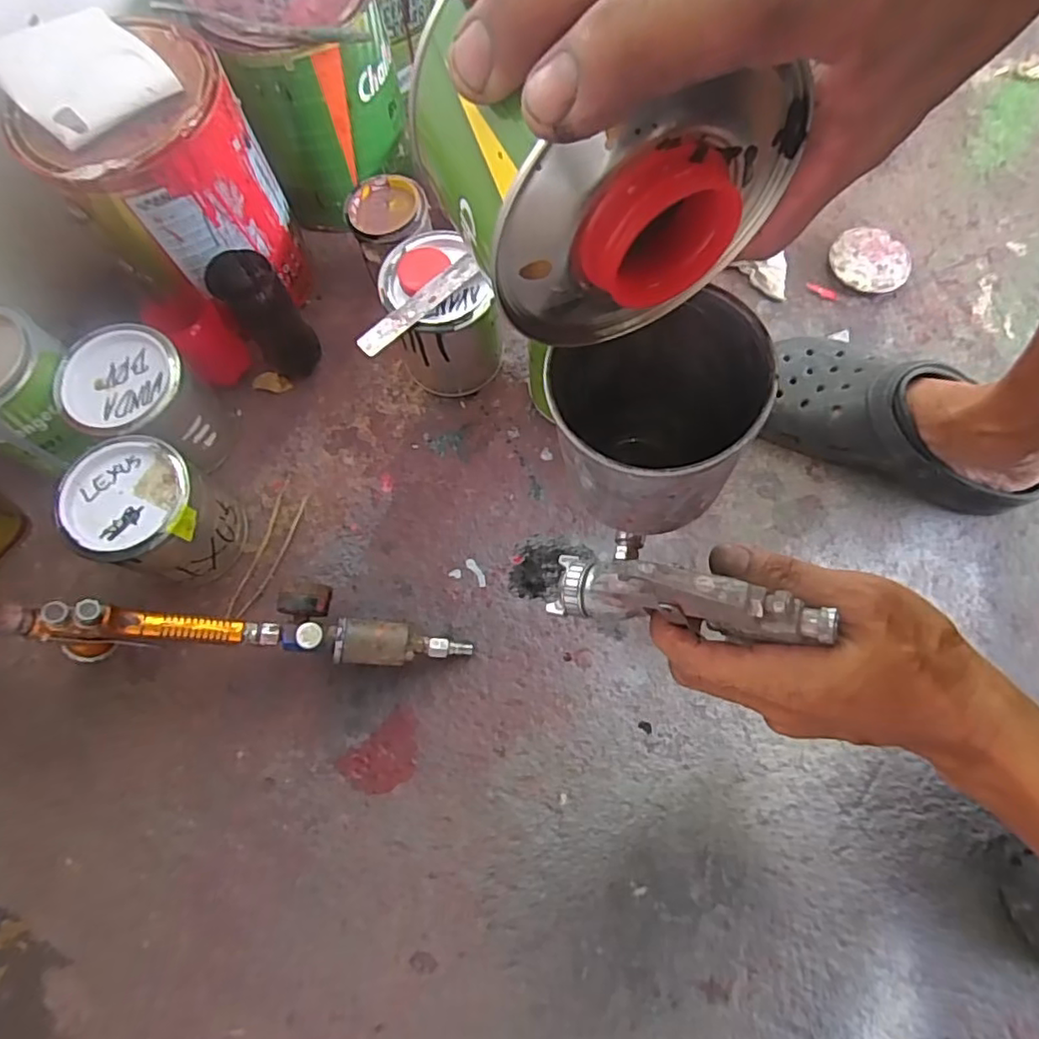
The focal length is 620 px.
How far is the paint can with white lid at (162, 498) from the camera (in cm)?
53.1
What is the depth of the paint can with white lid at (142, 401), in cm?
56.4
